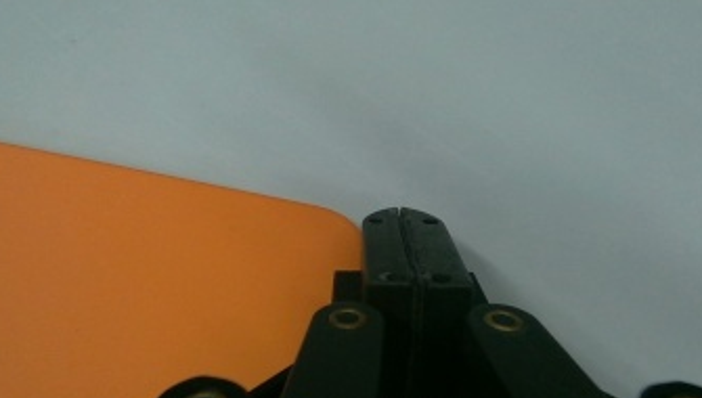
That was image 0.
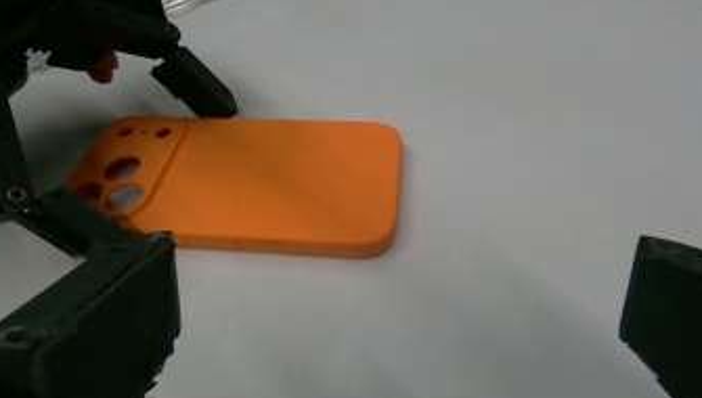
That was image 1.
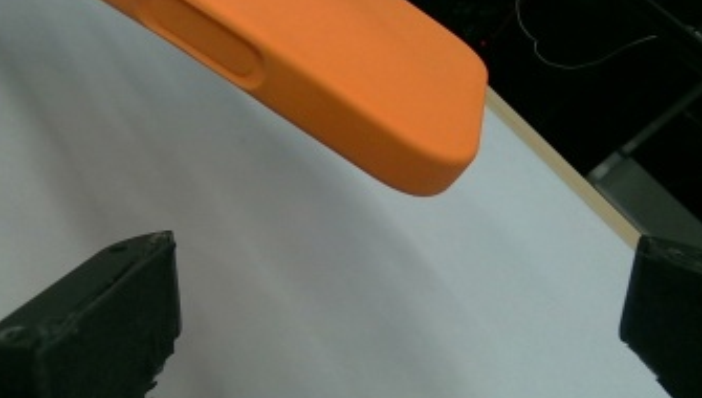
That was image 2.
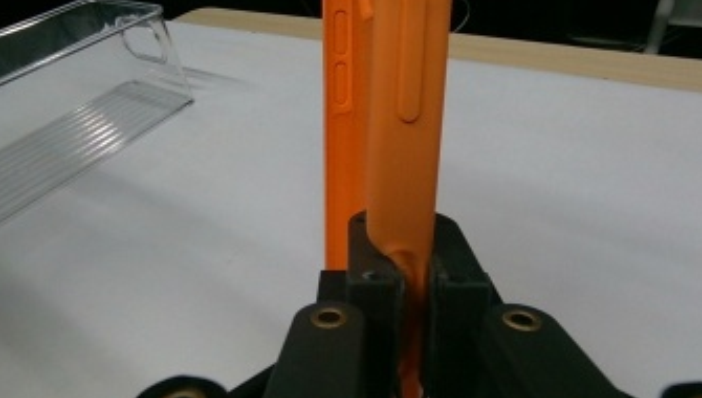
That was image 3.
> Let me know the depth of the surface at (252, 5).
about 1.40 m
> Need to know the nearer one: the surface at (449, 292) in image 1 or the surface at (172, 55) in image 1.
the surface at (449, 292) in image 1
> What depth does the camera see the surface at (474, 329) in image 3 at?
about 0.07 m
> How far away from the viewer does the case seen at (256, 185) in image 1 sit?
about 0.20 m
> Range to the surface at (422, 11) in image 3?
about 0.07 m
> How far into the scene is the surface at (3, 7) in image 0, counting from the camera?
about 0.18 m
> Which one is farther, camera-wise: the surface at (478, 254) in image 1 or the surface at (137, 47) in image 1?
the surface at (137, 47) in image 1
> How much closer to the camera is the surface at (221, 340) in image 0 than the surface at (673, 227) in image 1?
0.10 m
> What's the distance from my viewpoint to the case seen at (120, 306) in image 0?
about 0.09 m
